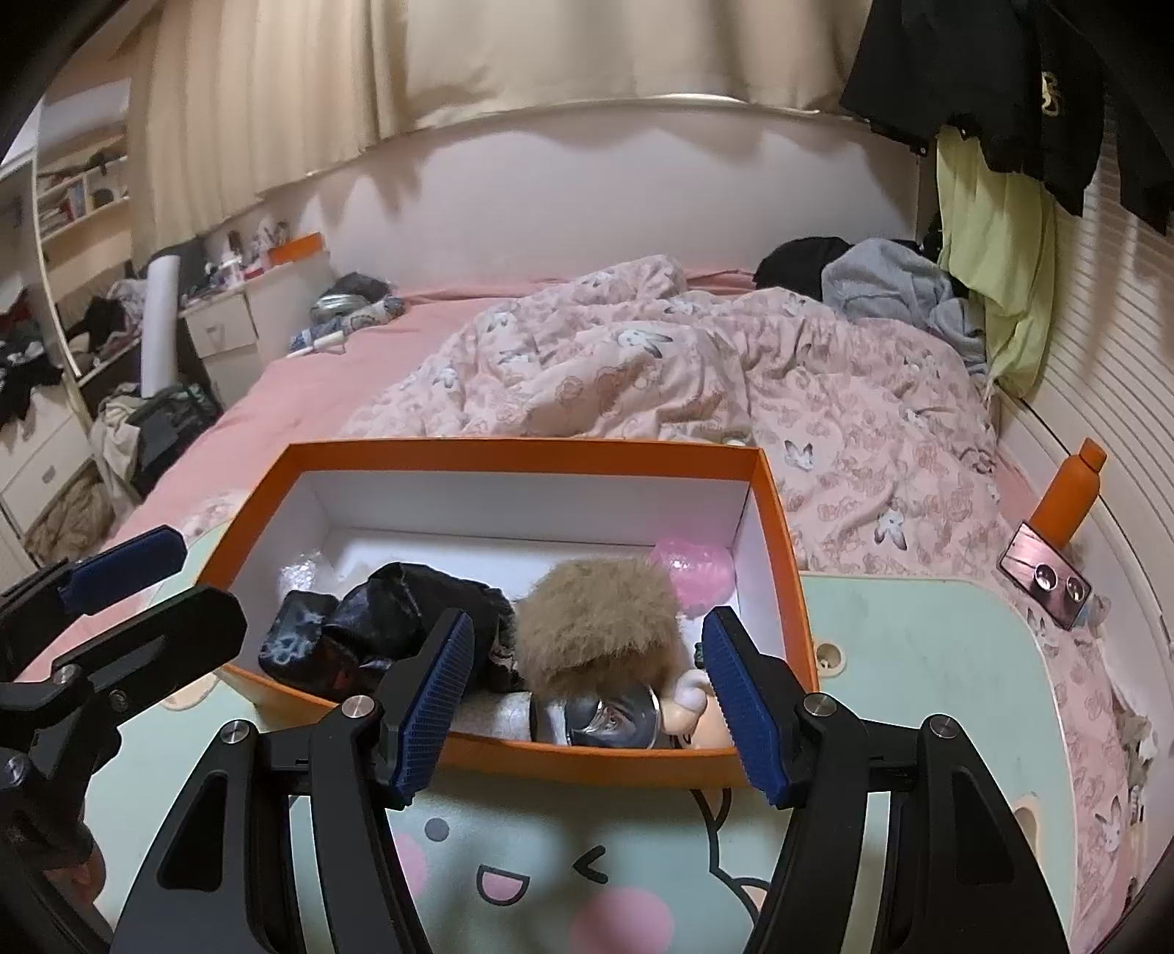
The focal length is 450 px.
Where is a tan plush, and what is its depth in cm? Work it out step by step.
Location: (596, 624)
Opposite edges: (516, 632), (676, 621)
Apparent size = sqrt((676 - 516)**2 + (632 - 621)**2) = 160 px
Real size ~ 5.1 cm
Depth = focal length * real size / apparent size = 450 * 5.1 / 160 = 14.3 cm
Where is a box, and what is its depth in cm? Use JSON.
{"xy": [495, 511], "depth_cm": 21.9}
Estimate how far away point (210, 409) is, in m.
1.18
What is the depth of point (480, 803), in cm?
14.2
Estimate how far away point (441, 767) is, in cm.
15.2
